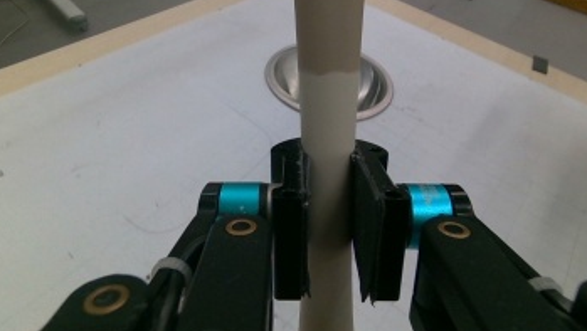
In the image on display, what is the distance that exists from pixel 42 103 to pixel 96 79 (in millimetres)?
55

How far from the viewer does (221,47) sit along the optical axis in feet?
1.434

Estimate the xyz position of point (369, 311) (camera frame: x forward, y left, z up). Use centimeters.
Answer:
(25.2, -5.1, -10.0)

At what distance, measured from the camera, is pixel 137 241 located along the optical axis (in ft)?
0.864

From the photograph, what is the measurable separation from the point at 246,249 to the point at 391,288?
36mm

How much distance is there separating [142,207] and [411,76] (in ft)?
1.120

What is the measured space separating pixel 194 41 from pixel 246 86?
0.106 meters

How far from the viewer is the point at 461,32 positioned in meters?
0.579

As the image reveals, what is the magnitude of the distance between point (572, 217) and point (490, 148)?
94 mm

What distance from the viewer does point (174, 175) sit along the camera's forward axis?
0.305 meters

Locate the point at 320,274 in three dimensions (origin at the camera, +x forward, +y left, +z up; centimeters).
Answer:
(10.8, -0.8, -3.2)

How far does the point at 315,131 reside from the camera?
0.091m

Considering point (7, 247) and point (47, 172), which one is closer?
point (7, 247)

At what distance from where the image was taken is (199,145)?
0.330 meters

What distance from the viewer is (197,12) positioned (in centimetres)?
48.3

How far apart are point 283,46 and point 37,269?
1.132ft

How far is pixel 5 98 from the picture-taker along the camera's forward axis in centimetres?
33.9

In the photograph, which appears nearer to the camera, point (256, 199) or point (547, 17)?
point (256, 199)

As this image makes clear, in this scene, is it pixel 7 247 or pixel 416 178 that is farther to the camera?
pixel 416 178

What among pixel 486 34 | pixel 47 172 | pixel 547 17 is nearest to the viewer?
pixel 47 172

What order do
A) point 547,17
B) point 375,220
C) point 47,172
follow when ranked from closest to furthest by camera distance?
point 375,220, point 47,172, point 547,17

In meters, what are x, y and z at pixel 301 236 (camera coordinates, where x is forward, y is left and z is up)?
(0.081, -0.002, -0.015)

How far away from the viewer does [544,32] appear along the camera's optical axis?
7.040 ft
